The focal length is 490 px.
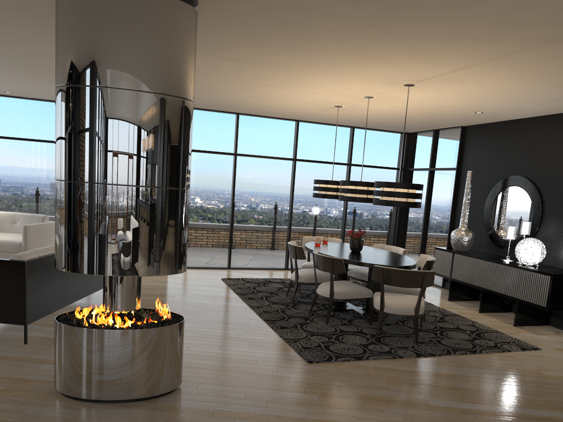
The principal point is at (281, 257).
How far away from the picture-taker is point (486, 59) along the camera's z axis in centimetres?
411

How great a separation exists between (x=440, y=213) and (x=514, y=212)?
167cm

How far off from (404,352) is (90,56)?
3.70 metres

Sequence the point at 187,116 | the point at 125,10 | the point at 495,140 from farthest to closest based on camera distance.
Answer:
the point at 495,140 → the point at 187,116 → the point at 125,10

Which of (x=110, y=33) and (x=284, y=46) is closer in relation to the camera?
(x=110, y=33)

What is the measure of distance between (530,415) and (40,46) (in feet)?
17.9

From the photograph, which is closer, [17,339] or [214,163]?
[17,339]

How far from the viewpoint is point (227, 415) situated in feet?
10.8

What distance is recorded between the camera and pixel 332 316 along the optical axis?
5.96m

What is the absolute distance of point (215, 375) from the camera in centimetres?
394

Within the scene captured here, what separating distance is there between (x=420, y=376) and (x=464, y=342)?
1280 mm

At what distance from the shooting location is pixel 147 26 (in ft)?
9.81

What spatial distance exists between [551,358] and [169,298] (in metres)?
4.46

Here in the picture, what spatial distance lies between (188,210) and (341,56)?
2111mm

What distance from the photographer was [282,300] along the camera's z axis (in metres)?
6.57

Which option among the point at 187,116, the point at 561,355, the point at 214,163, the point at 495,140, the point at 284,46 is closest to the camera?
the point at 187,116

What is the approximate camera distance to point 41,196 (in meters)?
8.71

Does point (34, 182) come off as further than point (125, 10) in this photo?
Yes

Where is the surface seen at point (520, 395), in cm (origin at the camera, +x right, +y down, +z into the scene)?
(195, 113, 397)

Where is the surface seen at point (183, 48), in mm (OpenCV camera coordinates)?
(-637, -1359, 3149)

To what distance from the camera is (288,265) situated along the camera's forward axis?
30.0 ft

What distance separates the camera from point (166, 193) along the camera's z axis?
322cm

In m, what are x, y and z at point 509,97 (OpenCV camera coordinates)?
(2.61, -1.83, 5.55)
